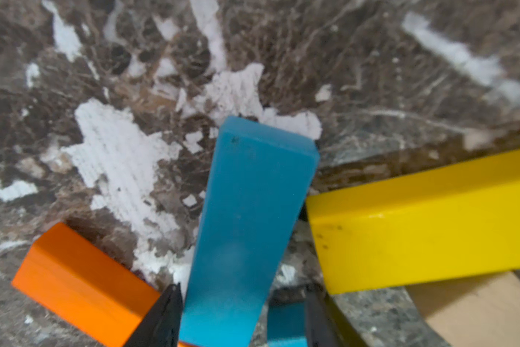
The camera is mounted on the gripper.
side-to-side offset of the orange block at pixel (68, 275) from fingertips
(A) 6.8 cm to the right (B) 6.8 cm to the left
B
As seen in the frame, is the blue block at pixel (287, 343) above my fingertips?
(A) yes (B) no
B
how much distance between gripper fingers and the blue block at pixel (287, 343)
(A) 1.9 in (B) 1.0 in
B
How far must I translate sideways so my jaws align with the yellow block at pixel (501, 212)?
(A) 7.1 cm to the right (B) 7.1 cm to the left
A
